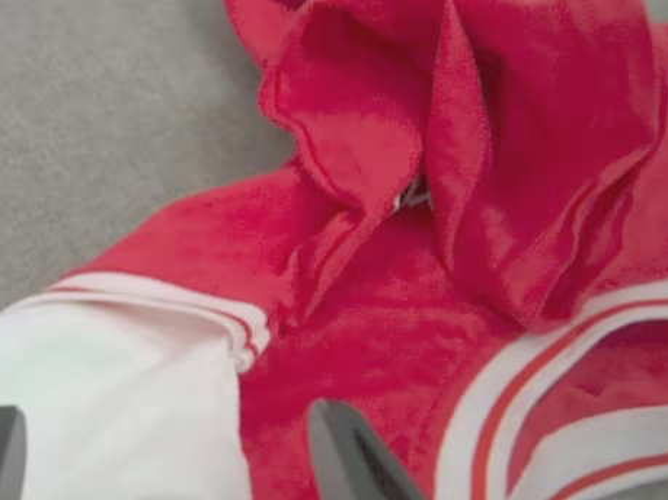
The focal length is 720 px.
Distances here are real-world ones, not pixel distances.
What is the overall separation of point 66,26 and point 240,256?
14.4cm

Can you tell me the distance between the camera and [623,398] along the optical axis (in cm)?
21.6

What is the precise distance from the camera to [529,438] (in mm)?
201

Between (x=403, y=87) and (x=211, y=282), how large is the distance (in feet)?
0.297

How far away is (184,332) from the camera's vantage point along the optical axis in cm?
15.2

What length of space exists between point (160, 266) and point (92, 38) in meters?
0.137

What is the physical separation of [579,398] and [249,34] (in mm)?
160

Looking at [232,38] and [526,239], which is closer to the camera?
[526,239]

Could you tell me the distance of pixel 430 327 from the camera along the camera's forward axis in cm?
20.9

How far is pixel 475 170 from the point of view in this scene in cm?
21.4

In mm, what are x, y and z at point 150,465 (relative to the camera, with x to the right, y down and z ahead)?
(-33, 40, 127)

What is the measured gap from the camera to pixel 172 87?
25.8 cm

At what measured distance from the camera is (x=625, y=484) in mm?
211

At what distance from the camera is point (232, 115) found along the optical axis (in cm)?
25.5

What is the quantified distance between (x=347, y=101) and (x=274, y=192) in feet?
0.124

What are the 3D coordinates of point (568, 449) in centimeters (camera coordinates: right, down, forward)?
(6.2, 5.4, 20.5)

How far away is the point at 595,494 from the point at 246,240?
4.62 inches

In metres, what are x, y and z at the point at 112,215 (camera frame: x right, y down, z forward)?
(-0.068, -0.011, 0.215)

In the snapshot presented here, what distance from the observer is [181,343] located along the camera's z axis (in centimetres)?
15.0
